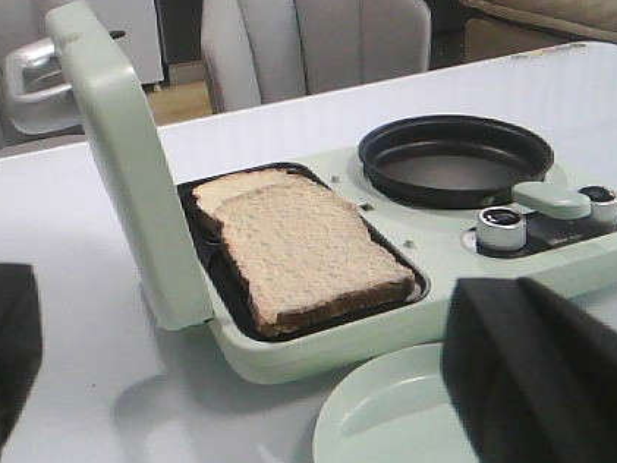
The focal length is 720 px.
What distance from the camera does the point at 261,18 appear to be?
141.2cm

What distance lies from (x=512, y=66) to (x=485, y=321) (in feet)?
3.49

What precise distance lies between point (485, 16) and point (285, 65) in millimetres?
723

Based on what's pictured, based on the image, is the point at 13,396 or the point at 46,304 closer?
the point at 13,396

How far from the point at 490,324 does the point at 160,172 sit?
28.7 cm

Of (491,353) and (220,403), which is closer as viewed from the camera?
(491,353)

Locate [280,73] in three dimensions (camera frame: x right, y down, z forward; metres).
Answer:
(-0.056, -0.325, 1.462)

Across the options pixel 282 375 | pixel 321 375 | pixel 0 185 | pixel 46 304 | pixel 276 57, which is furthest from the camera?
pixel 276 57

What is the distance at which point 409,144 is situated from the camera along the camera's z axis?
0.70 meters

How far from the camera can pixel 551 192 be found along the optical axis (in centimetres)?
52.7

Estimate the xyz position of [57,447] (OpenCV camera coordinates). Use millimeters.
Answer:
(-158, 135, 462)

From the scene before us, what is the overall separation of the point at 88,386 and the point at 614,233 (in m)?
0.39

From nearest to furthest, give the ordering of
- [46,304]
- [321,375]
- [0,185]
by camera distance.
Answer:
[321,375], [46,304], [0,185]

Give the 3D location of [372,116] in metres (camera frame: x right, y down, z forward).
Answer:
(0.084, -0.150, 0.936)

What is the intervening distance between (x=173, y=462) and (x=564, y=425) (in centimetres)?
40.0

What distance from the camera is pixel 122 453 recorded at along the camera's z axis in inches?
17.96

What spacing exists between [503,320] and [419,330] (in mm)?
398

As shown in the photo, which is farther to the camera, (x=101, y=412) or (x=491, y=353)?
(x=101, y=412)

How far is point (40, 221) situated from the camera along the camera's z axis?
72.2cm

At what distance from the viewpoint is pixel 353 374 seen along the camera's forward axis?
47.5cm

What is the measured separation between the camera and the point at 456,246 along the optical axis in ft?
1.77

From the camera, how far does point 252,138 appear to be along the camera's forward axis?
0.89m

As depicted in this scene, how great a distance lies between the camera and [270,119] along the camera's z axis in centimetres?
94.1
